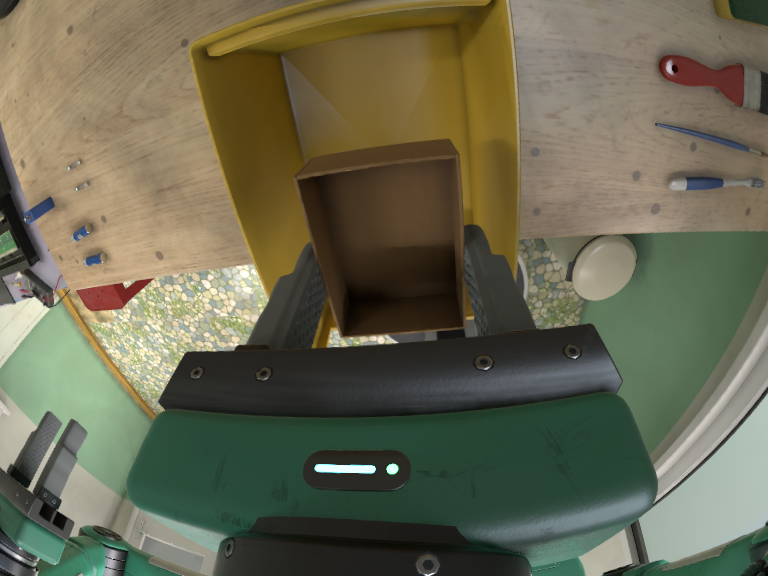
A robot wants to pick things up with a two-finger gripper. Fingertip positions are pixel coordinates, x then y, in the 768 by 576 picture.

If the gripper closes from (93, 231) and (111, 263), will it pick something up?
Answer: No

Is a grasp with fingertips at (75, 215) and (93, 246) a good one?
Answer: Yes

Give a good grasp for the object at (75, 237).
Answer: [[77, 220], [89, 242]]

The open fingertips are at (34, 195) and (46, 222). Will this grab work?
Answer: Yes

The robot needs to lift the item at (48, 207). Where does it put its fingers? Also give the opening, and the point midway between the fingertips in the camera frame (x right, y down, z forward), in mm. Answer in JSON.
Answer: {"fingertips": [[36, 196], [46, 220]], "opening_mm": 39, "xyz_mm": [-474, -110, 301]}

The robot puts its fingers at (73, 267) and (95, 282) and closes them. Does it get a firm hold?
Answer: No

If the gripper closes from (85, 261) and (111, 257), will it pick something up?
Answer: Yes

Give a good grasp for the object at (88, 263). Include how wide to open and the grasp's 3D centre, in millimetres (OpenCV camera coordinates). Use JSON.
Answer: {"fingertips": [[91, 246], [101, 268]], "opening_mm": 35, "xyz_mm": [-400, -42, 363]}

